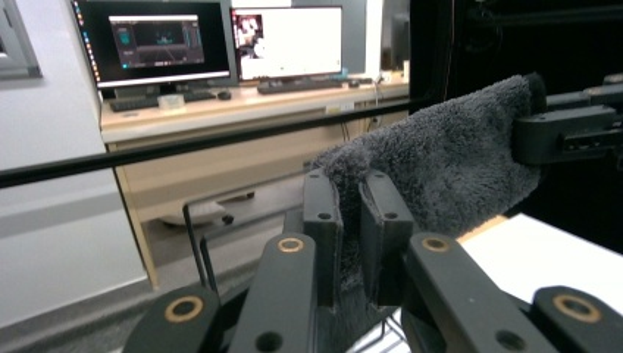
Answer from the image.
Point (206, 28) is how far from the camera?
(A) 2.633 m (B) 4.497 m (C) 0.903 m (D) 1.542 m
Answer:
D
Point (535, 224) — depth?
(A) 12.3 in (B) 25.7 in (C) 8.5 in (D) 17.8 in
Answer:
B
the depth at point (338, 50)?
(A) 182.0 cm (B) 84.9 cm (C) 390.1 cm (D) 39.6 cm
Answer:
A
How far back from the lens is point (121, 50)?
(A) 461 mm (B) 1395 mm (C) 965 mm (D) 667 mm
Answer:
B
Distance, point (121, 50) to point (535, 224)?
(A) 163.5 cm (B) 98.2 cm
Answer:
A
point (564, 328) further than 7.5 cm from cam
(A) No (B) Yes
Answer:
A
